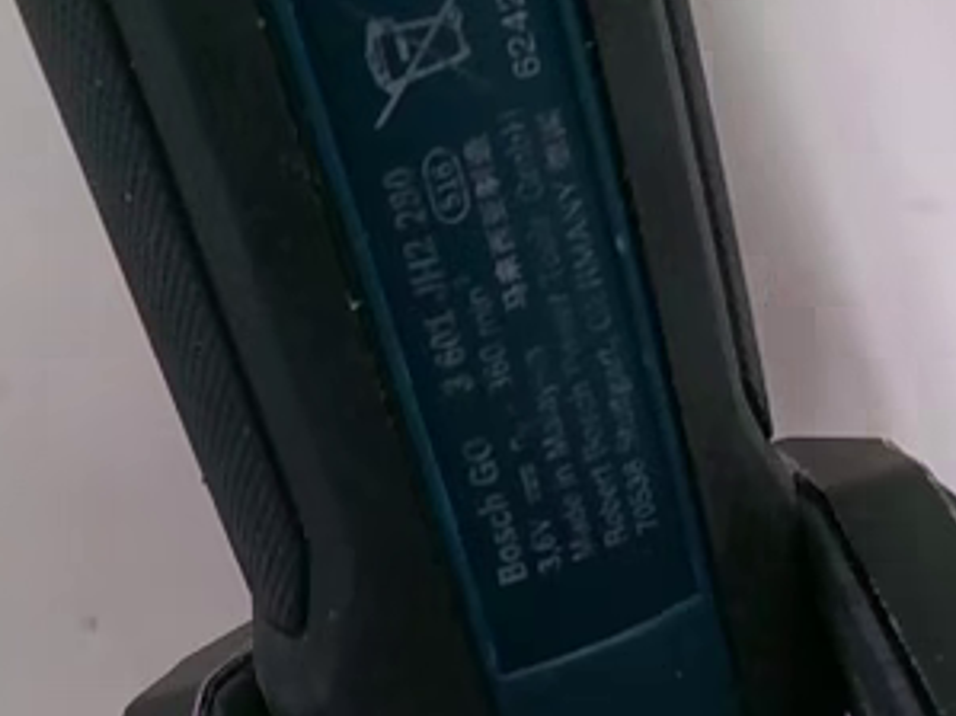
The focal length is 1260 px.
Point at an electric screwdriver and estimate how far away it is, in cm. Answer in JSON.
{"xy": [362, 23], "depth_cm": 5.8}
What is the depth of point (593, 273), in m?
0.063
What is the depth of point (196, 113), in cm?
5.9
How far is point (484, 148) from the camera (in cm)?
6.0
